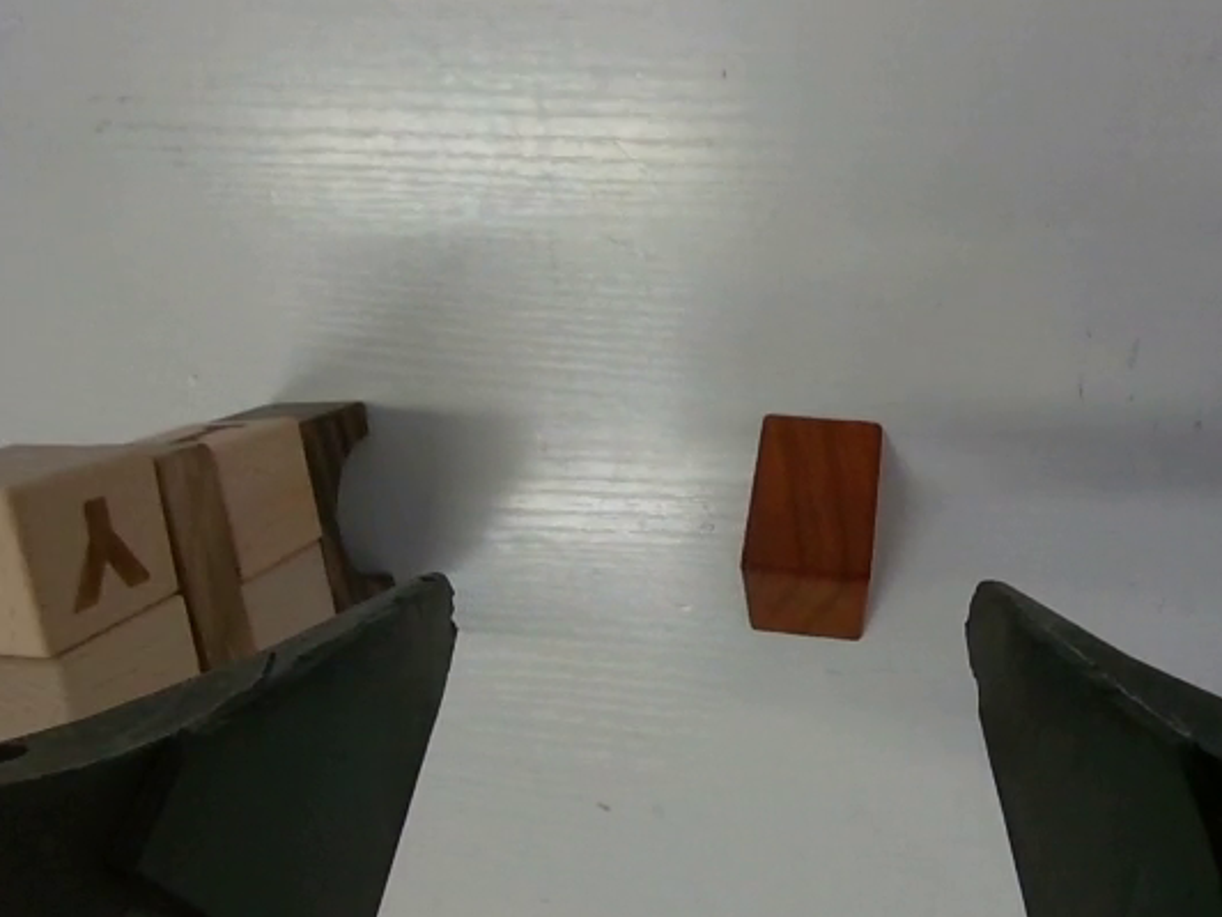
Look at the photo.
Query: With the camera looking straight north, which compass direction, east or west, leads from the reddish-brown block at (816, 483) toward the tan cube at (74, 522)?
a) east b) west
Result: b
Query: Suppose the reddish-brown block at (816, 483) is pushed on its right side, camera view. Does it slide toward the tan cube at (74, 522)?
a) yes b) no
Result: a
